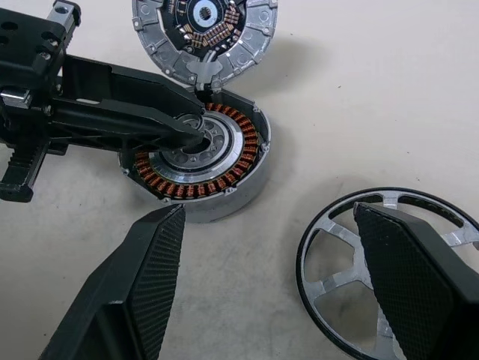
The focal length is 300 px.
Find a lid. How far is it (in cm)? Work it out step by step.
Position in the image: (202, 41)
Opposite edges: (143, 45), (268, 45)
Apparent size = 268 - 143 = 125 px
Actual size ≈ 8.3 cm
Distance from the camera = focal length * actual size / apparent size = 300 * 8.3 / 125 = 19.9 cm
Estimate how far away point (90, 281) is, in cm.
6.2
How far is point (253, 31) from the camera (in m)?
0.193
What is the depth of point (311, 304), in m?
0.133
